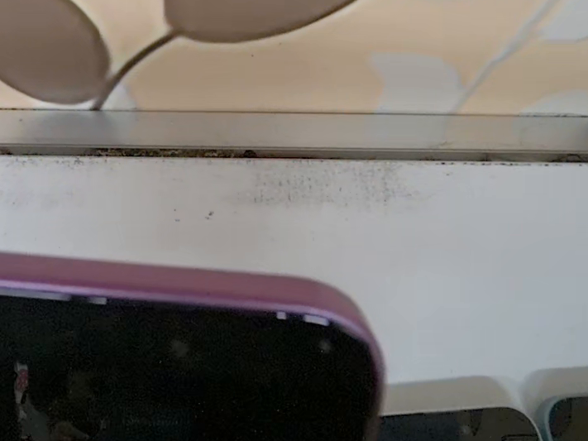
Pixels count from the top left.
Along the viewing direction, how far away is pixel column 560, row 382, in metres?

I'd say 0.268 metres.

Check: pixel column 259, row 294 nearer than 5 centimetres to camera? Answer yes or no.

no

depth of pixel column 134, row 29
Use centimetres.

Around 23.6 centimetres.

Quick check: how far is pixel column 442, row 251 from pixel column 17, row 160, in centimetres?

Roughly 20.4 centimetres in a straight line.

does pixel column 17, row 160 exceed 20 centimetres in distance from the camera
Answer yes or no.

yes

